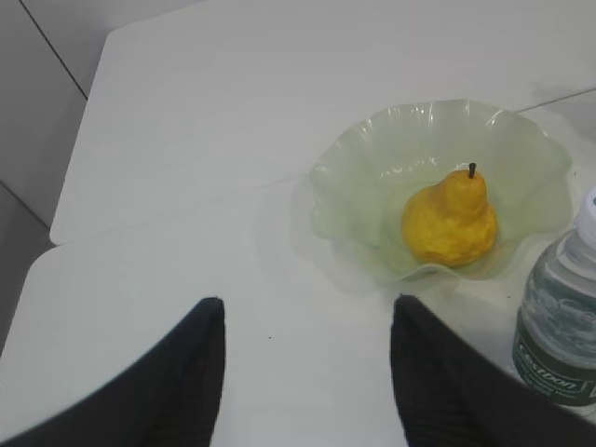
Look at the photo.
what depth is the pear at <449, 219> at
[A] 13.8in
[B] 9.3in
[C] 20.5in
A
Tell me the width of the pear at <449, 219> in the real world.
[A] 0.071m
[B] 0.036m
A
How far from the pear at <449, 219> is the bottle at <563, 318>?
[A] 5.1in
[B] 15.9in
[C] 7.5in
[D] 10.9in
A
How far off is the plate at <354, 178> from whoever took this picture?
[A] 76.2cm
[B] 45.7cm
B
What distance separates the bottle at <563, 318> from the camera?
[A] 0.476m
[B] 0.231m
B
